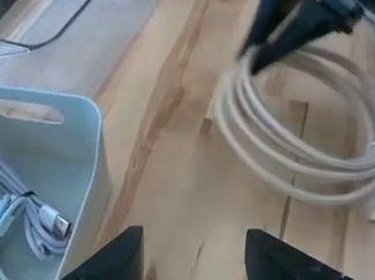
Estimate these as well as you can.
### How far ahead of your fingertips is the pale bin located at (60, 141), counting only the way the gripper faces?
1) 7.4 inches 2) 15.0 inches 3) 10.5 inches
1

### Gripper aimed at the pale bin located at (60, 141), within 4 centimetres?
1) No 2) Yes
1

